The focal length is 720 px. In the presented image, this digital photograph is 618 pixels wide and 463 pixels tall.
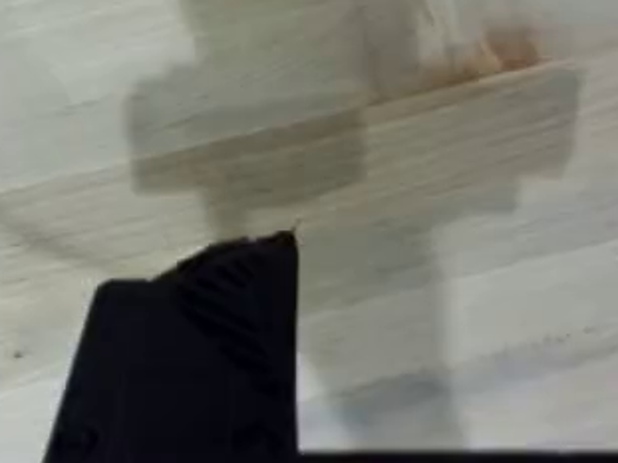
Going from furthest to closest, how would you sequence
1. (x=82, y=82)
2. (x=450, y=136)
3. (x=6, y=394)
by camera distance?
(x=6, y=394) → (x=450, y=136) → (x=82, y=82)

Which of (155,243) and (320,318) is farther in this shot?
(320,318)

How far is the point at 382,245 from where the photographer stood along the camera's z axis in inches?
12.92

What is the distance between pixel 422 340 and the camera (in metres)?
0.353

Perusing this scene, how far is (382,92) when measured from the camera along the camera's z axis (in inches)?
11.76

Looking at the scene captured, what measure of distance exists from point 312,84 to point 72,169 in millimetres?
105

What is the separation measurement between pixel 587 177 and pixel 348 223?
0.110m

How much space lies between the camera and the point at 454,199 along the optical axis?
1.061ft

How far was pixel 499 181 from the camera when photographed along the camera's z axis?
323 millimetres

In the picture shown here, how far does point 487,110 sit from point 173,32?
13.5cm

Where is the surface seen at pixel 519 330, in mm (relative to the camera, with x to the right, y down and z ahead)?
(103, 48, 358)

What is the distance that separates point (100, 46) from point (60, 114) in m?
0.032

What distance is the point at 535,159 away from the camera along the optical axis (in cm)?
32.1

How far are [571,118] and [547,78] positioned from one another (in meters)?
0.022

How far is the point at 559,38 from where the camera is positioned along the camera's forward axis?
0.299 m

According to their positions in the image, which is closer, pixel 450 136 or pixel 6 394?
pixel 450 136

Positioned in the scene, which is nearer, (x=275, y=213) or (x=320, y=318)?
(x=275, y=213)

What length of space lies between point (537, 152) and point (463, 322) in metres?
0.089

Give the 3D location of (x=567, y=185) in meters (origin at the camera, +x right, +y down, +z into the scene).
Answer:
(0.117, -0.021, 0.328)

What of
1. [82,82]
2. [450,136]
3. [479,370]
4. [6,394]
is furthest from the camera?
[479,370]

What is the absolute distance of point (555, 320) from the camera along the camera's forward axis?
35.8cm

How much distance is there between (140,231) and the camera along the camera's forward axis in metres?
0.310

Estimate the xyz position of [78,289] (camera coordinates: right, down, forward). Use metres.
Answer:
(-0.101, 0.025, 0.318)
